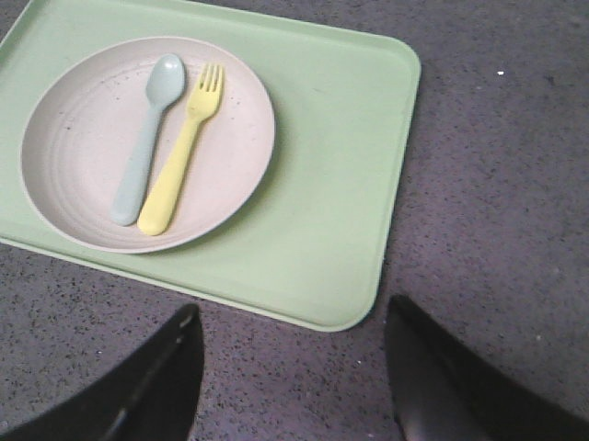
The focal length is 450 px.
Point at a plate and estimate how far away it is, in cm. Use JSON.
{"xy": [85, 123], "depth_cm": 38.7}
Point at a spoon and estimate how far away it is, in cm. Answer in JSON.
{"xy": [167, 82], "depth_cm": 39.3}
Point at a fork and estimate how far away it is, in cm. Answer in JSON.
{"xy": [158, 209], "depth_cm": 34.3}
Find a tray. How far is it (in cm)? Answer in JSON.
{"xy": [295, 257], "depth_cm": 33.7}
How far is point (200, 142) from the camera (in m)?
0.375
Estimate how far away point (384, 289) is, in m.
0.327
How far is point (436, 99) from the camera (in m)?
0.396
